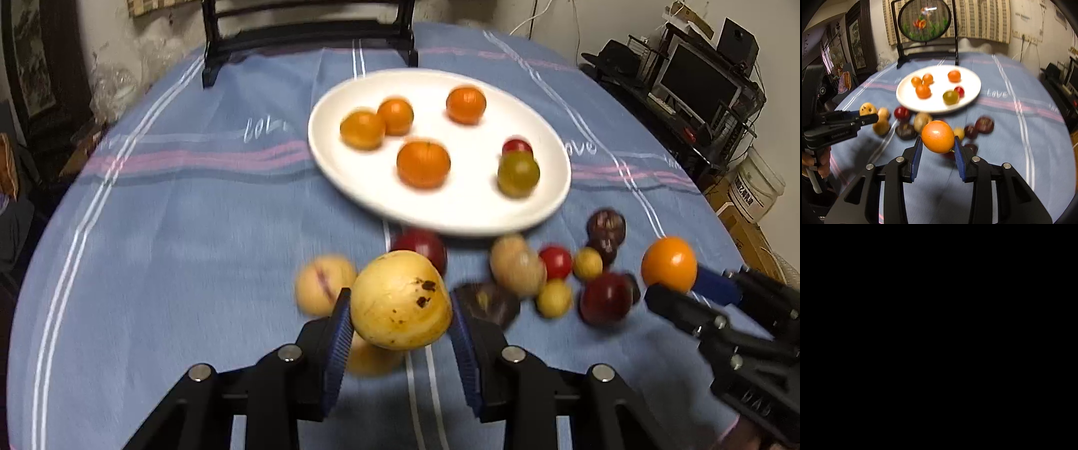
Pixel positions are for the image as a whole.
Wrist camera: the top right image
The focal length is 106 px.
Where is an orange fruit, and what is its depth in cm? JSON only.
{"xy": [938, 136], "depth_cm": 10.4}
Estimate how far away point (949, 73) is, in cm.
32.8
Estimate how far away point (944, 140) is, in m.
0.104
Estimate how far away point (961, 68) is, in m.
0.363
